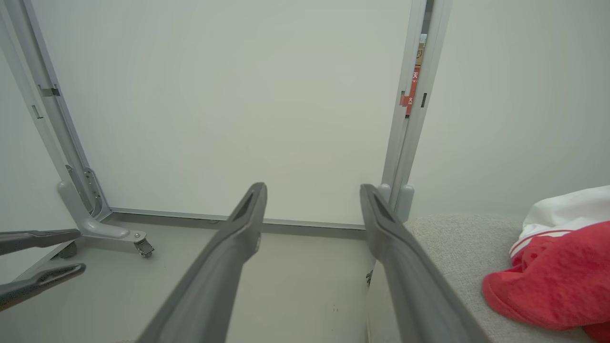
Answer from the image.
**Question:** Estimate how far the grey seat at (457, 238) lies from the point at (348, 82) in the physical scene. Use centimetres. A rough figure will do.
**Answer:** Around 42 centimetres.

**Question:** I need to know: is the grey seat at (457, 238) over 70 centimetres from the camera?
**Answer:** Nope.

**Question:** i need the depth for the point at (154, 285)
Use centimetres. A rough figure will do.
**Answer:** Around 64 centimetres.

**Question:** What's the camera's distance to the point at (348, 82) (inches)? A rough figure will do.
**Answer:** Around 23 inches.

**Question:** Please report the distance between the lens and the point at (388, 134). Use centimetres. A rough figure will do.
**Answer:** Around 63 centimetres.

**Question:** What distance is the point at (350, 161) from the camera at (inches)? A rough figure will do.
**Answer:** Around 26 inches.

